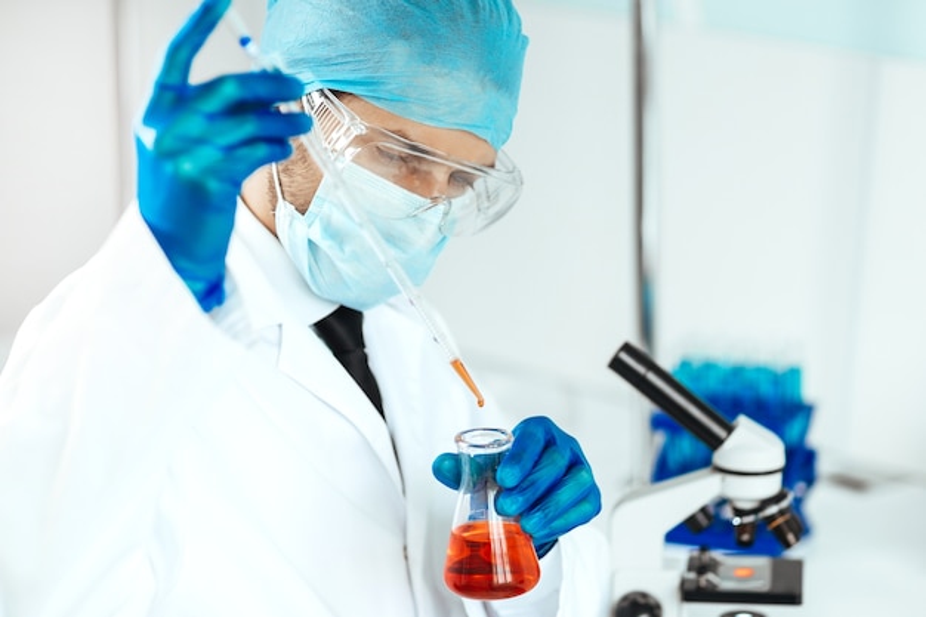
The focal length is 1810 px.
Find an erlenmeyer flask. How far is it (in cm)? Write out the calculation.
Pixel: (485, 530)
Opposite edges: (477, 429), (494, 598)
Size in the image = sqrt((494 - 477)^2 + (598 - 429)^2) = 170 px
Actual size: about 11.9 cm
Distance from the camera = focal length * actual size / size in the image = 1810 * 11.9 / 170 = 126.7 cm
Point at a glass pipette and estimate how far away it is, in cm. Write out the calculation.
Pixel: (358, 210)
Opposite edges: (228, 9), (482, 403)
Size in the image = sqrt((482 - 228)^2 + (403 - 9)^2) = 469 px
Actual size: about 33.5 cm
Distance from the camera = focal length * actual size / size in the image = 1810 * 33.5 / 469 = 129.3 cm
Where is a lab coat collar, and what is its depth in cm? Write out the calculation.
Pixel: (296, 335)
Opposite edges: (237, 210), (400, 491)
Size in the image = sqrt((400 - 237)^2 + (491 - 210)^2) = 325 px
Actual size: about 24.6 cm
Distance from the camera = focal length * actual size / size in the image = 1810 * 24.6 / 325 = 137.0 cm
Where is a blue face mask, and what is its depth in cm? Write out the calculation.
Pixel: (348, 244)
Opposite edges: (277, 235), (445, 241)
Size in the image = sqrt((445 - 277)^2 + (241 - 235)^2) = 168 px
Actual size: about 12.5 cm
Distance from the camera = focal length * actual size / size in the image = 1810 * 12.5 / 168 = 134.7 cm
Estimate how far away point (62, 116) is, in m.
1.232
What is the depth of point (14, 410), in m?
1.117
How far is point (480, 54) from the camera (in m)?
1.329
